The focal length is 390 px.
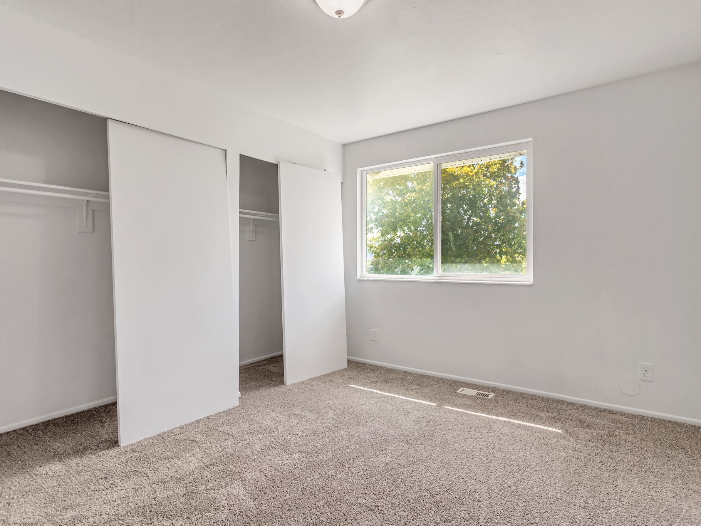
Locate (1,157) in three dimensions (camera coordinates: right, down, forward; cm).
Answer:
(-229, -70, 269)

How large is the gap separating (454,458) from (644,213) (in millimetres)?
2150

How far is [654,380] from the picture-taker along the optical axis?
2.69 m

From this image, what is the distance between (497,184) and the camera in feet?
11.5

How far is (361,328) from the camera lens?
435 centimetres

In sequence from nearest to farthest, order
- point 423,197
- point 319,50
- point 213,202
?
point 319,50 → point 213,202 → point 423,197

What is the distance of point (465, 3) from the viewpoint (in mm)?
2019

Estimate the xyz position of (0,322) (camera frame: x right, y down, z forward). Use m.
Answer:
(-2.29, 0.39, 2.68)

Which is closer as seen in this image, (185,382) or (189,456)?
(189,456)

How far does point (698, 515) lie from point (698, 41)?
2594 mm

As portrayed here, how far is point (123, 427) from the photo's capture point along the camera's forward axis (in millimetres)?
2489

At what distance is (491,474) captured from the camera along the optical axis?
6.73 ft

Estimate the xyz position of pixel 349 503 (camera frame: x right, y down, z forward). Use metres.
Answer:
(0.00, 1.13, 1.85)

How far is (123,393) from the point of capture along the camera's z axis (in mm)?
2515

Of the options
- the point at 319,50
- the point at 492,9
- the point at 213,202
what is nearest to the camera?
the point at 492,9

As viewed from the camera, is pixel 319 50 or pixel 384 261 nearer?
pixel 319 50

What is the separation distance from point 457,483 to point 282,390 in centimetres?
187

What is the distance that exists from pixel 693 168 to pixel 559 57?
1172 millimetres

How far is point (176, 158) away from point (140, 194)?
40 cm

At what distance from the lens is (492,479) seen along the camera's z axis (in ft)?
6.58

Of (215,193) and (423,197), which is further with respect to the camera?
(423,197)

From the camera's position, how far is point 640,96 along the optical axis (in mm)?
2722

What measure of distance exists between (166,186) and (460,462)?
260 centimetres
